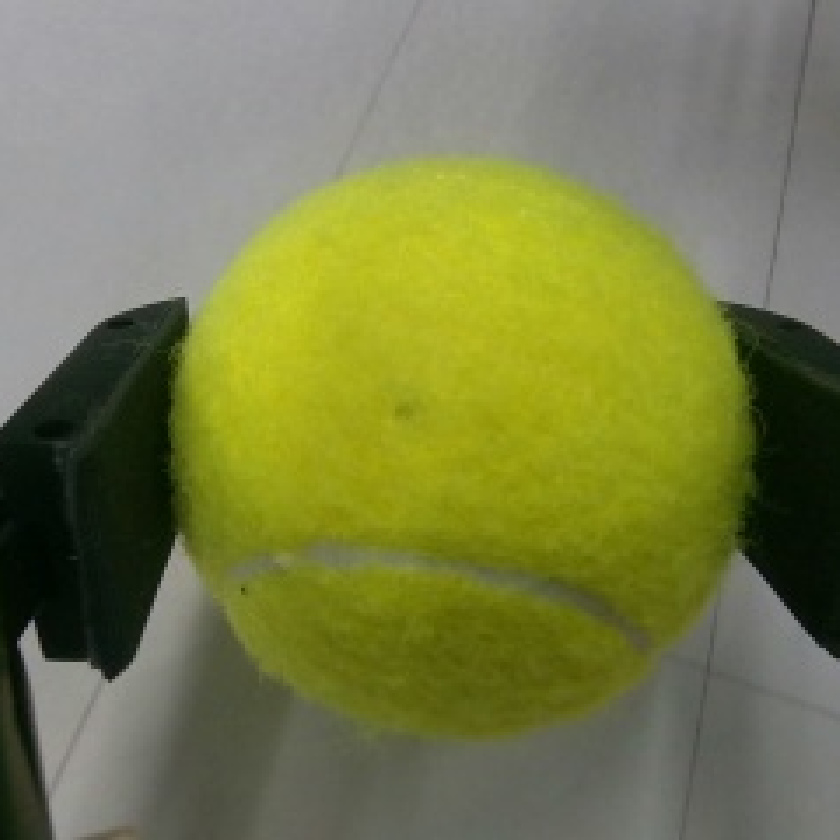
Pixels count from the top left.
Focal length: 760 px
[request] Teleop here, how wide is the tennis ball so I can set the jaws? Reply in plain English.
[reply] Width-wise, the tennis ball comes in at 0.054 m.
